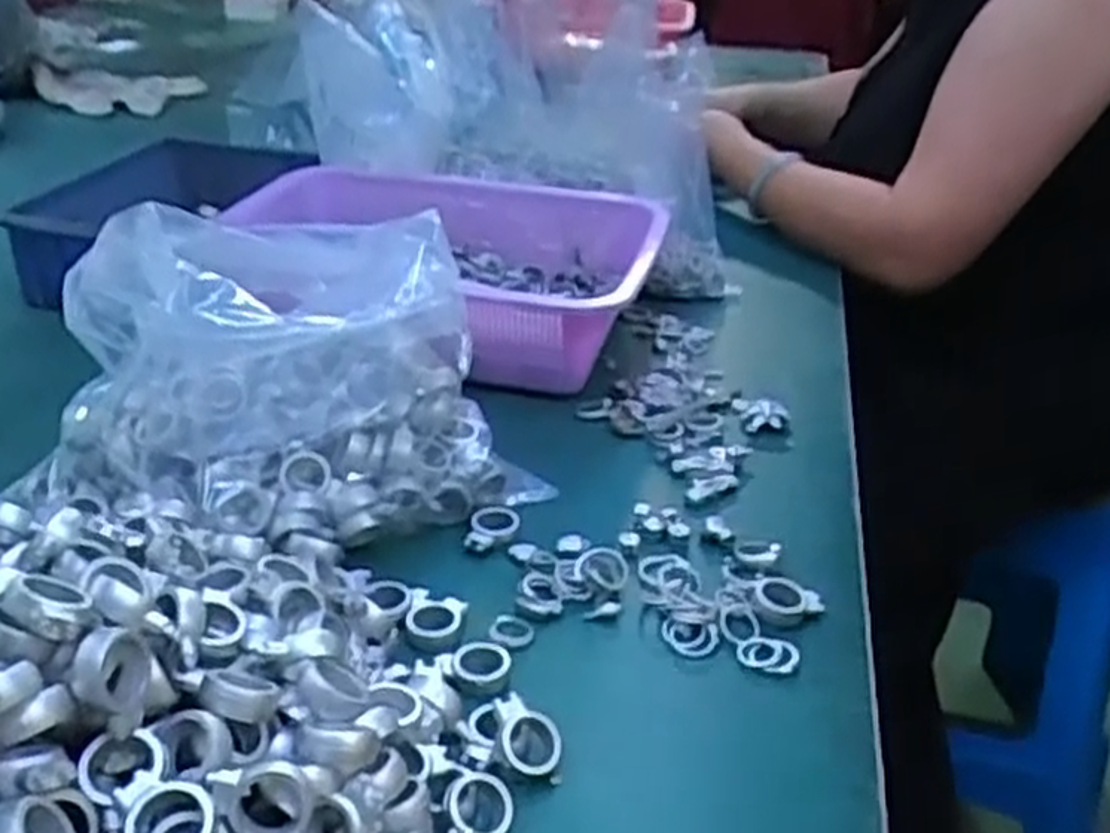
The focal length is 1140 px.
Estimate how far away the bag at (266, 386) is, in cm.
58.8
